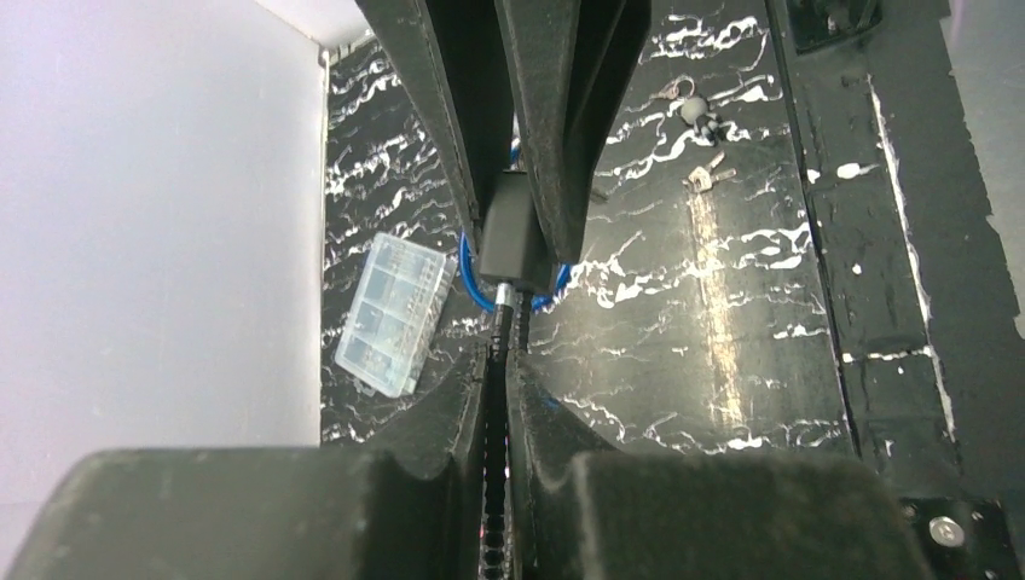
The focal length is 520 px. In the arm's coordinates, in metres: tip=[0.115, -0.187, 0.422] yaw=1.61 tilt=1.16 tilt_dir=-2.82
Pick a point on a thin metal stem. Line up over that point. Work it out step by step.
Thin metal stem: pixel (503, 308)
Where the gripper would land: (739, 385)
Gap right in the picture ≈ 0.006 m (measured parallel to the ground, though from here the point appears left of the landing spot)
Gap up in the picture ≈ 0.013 m
Picture right, in the arm's axes = (cos(yaw), sin(yaw)) = (cos(1.61), sin(1.61)) = (-0.039, 0.999)
Picture up, in the arm's axes = (-sin(yaw), cos(yaw)) = (-0.999, -0.039)
Move = gap right × picture right + gap up × picture up = 0.006 × (-0.039, 0.999) + 0.013 × (-0.999, -0.039) = (-0.013, 0.005) m
Goal = tip + move = (0.115, -0.187) + (-0.013, 0.005) = (0.102, -0.182) m
Length of the move = √((-0.013)² + 0.005²) = 0.014 m
Lined up already (within 0.02 m)? 0.014 < 0.02, so yes
